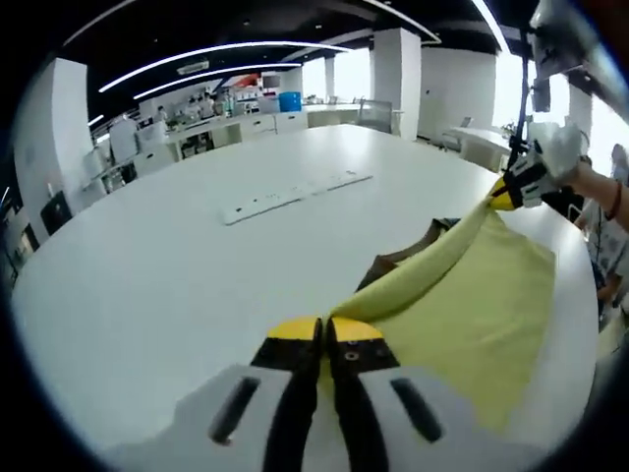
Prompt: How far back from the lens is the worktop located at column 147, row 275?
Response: 0.200 m.

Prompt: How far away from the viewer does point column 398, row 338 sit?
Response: 0.142 m.

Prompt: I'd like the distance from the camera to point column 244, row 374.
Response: 0.059 m.

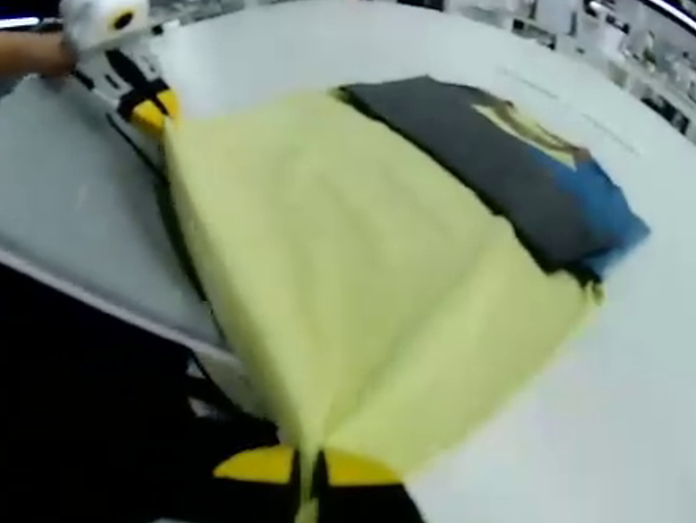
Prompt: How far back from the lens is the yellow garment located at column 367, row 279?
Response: 0.176 m.

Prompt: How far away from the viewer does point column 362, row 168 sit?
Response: 0.247 m.

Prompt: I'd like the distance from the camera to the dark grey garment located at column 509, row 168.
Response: 0.268 m.

